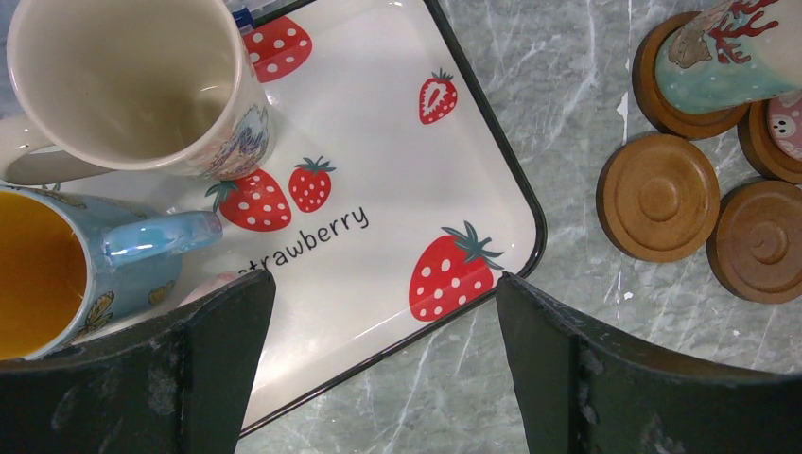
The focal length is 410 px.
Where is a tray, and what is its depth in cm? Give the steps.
Position in the image: (410, 170)
Opposite edges: (184, 265), (484, 98)
Size in pixels = sqrt((484 - 184)^2 + (265 - 98)^2) = 343 px
Real size ≈ 26.2 cm
Distance = focal length * real size / size in pixels = 410 * 26.2 / 343 = 31.3 cm
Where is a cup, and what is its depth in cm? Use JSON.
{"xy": [93, 250], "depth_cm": 19.3}
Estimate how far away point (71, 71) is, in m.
0.177
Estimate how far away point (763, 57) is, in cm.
25.6
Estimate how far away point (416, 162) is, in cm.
32.5
